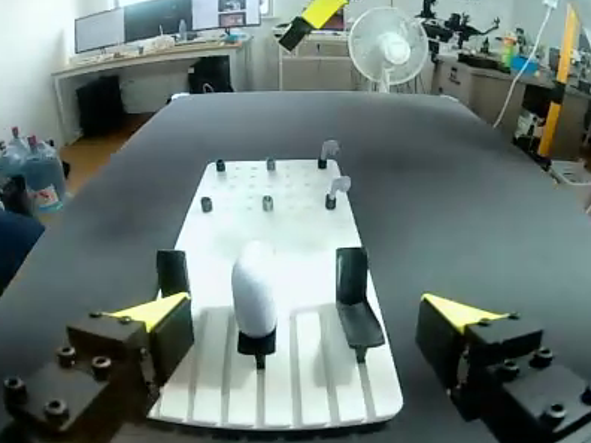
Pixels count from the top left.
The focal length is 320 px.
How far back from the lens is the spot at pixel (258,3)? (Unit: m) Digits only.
1.966
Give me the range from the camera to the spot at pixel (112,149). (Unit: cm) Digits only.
216.4
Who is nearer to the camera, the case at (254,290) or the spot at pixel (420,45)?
case at (254,290)
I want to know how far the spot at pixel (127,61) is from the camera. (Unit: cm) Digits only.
180.8
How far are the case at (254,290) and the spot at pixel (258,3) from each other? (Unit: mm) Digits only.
2485
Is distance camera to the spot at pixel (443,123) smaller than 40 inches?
Yes.
